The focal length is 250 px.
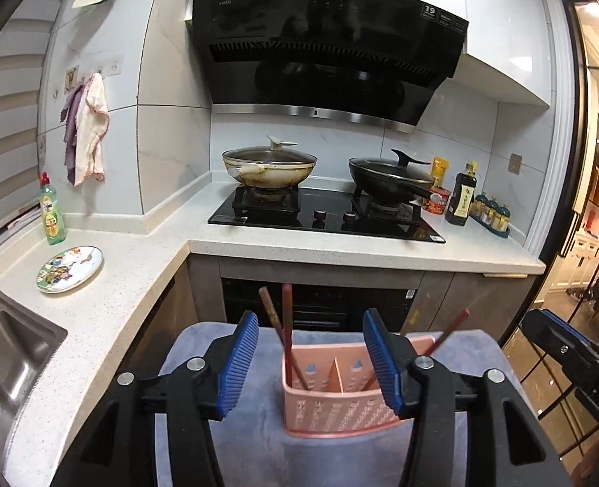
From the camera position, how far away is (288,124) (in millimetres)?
1035

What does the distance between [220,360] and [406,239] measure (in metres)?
0.758

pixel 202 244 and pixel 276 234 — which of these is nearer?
pixel 202 244

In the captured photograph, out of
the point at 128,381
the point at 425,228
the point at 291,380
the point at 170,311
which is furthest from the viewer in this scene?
the point at 425,228

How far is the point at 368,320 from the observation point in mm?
107

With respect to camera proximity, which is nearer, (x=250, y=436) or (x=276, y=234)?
(x=250, y=436)

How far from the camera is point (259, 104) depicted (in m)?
0.933

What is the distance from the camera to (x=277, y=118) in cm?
102.2

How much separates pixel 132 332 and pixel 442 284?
0.836 meters

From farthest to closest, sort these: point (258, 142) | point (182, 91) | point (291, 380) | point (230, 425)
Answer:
1. point (258, 142)
2. point (182, 91)
3. point (230, 425)
4. point (291, 380)

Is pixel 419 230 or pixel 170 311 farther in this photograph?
pixel 419 230

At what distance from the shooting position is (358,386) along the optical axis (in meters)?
0.308

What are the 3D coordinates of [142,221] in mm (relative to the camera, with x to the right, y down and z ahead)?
(-433, -62, 601)

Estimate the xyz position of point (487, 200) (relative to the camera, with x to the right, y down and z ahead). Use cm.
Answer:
(92.6, -21.7, 98.7)

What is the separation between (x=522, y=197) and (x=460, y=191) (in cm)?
37.9

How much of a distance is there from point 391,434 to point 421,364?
0.329 m

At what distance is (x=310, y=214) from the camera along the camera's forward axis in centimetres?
83.8

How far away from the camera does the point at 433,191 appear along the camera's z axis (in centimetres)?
98.9

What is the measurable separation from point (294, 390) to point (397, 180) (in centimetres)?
68.8

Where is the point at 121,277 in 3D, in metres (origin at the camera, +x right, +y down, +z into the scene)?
(-0.388, 0.071, 0.446)

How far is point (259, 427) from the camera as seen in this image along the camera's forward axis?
0.287 m

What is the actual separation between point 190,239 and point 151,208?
173mm

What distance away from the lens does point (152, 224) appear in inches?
25.17
